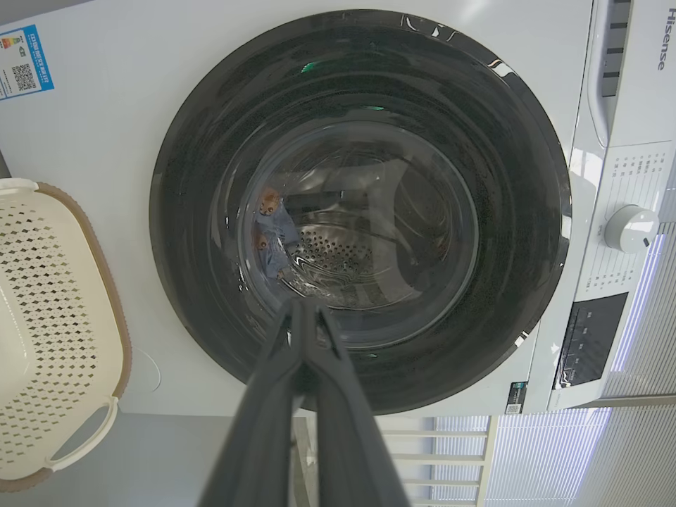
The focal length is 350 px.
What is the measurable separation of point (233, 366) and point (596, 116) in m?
0.477

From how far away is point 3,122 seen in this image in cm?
36.2

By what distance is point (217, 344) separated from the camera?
0.422 metres

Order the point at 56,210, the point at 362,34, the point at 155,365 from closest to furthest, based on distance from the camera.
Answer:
the point at 362,34
the point at 56,210
the point at 155,365

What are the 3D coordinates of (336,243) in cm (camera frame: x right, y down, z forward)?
(-0.2, -1.4, 46.7)

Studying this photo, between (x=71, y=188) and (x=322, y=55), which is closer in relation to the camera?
(x=322, y=55)

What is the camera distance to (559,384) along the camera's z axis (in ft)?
1.602

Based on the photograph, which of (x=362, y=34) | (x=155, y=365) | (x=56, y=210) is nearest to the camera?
(x=362, y=34)

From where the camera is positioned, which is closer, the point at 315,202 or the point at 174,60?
the point at 174,60

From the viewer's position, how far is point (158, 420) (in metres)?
0.708

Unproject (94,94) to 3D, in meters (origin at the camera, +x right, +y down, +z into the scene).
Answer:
(-0.263, -0.173, 0.343)

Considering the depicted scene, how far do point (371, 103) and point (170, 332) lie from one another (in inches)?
15.78

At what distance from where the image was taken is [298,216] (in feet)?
1.517

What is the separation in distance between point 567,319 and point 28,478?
1.987 ft

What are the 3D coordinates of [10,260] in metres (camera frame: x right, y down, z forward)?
(-0.403, 0.009, 0.385)

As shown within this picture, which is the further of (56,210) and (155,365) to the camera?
(155,365)

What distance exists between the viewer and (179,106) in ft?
1.045

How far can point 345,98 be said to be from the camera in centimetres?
33.0

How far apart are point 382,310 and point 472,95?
0.897 ft

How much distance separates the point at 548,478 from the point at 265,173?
6.051ft

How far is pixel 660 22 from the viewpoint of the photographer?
30.4 centimetres

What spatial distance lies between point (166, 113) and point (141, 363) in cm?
37.8

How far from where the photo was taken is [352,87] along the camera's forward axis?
0.322m
